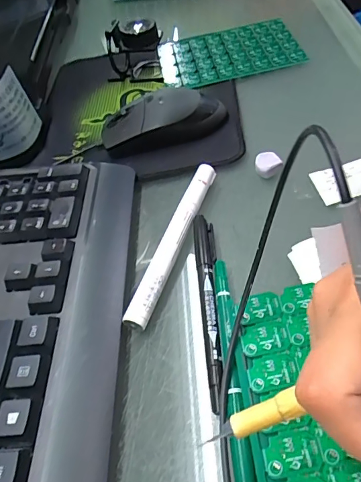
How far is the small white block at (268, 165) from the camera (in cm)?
33.6
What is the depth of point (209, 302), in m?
0.26
